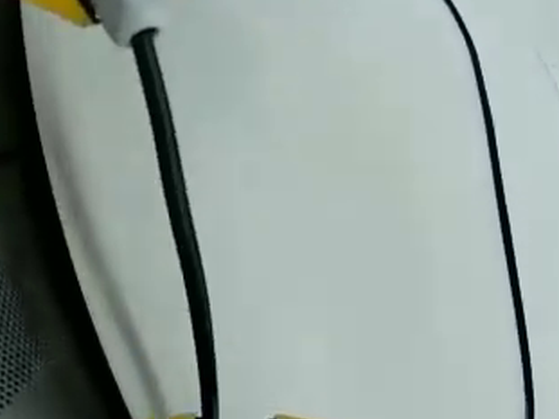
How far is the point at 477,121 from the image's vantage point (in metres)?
0.28

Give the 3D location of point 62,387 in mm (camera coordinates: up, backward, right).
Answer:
(-76, -132, -94)

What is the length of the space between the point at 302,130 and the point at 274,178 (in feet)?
0.12

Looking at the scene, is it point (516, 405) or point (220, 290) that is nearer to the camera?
point (220, 290)

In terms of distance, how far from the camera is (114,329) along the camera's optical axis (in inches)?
5.64

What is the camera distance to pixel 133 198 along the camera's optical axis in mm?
162

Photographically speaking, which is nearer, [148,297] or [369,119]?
[148,297]

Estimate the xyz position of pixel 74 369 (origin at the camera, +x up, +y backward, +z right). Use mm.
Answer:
(-68, -137, -89)

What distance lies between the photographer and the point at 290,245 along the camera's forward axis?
0.18m

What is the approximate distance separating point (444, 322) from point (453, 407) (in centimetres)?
5.5

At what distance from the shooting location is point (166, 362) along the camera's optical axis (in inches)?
5.81

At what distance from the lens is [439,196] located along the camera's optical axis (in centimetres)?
23.3

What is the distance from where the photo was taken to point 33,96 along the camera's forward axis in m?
0.16

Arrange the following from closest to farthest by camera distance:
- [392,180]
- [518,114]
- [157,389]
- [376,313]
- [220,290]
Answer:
[157,389]
[220,290]
[376,313]
[392,180]
[518,114]

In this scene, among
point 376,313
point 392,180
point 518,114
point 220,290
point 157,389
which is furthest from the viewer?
point 518,114

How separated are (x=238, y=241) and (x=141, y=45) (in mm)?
108

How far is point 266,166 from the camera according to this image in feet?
0.63

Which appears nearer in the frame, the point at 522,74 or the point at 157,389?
the point at 157,389

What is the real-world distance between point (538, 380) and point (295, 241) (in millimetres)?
244

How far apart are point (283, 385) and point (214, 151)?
0.12 m

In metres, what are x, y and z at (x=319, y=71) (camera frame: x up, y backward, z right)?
(0.086, -0.223, 0.025)

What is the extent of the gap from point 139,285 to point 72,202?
4.8 centimetres

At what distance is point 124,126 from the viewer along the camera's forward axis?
170mm
